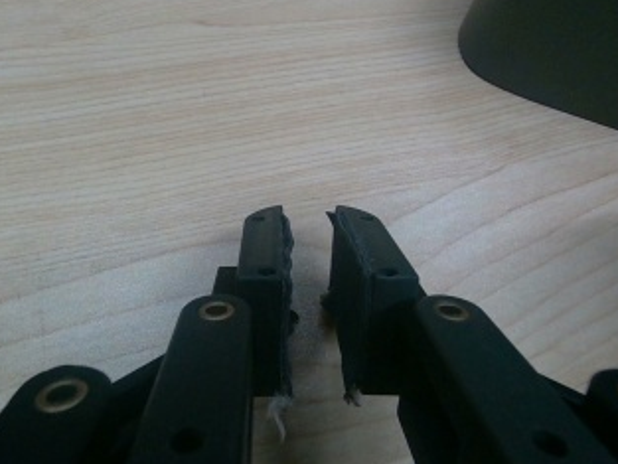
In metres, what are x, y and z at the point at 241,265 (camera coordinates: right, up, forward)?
(-0.012, -0.006, 0.078)

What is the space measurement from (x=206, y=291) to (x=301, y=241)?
2.9cm

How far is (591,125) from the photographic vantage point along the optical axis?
150mm

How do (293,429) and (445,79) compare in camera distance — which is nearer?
(293,429)

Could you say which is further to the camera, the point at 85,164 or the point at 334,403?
the point at 85,164

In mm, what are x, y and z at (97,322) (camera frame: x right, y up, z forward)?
(-52, -23, 101)

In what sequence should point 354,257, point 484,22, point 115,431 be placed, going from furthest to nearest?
point 484,22 → point 354,257 → point 115,431

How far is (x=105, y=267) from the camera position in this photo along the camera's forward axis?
0.357ft

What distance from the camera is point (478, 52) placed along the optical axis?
15.4 centimetres

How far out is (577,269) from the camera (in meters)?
0.122

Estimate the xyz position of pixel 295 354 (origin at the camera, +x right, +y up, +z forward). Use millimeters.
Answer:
(-4, -29, 102)

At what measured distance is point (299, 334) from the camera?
4.10 inches

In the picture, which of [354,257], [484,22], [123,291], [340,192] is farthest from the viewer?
[484,22]

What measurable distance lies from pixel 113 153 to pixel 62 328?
5.6cm

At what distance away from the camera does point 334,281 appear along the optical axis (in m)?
0.094

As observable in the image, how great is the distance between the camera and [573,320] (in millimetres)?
114

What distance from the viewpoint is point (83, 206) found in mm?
117

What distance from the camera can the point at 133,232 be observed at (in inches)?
4.51

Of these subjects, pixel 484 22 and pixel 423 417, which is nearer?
pixel 423 417

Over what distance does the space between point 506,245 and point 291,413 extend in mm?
74

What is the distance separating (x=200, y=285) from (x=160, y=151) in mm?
48

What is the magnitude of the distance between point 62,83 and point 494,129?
14.7 centimetres

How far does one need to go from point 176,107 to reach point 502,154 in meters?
0.106
